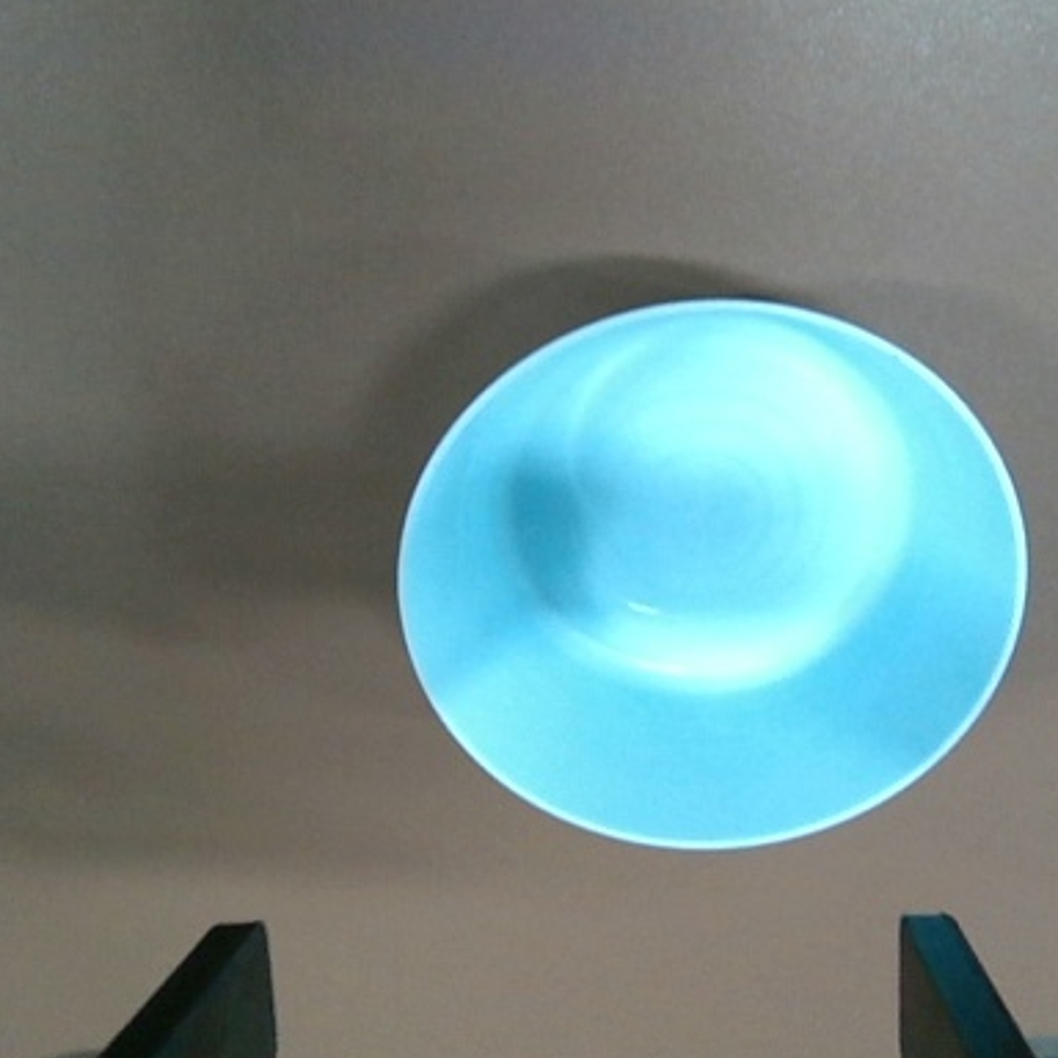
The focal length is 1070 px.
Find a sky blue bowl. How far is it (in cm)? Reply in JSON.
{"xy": [714, 544], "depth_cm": 24.5}
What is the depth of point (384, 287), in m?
0.221
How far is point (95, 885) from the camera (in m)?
0.295
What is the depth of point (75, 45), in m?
0.201
